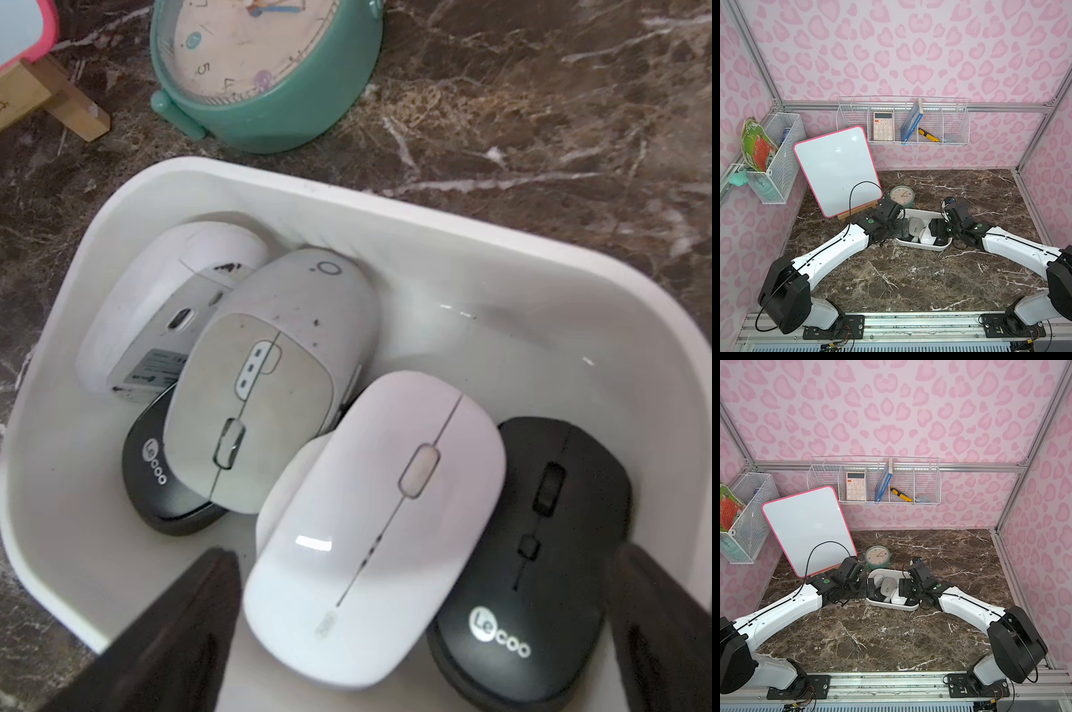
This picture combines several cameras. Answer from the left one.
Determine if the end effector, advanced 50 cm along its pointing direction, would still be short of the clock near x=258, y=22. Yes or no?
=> No.
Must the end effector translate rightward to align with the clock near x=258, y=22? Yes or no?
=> No.
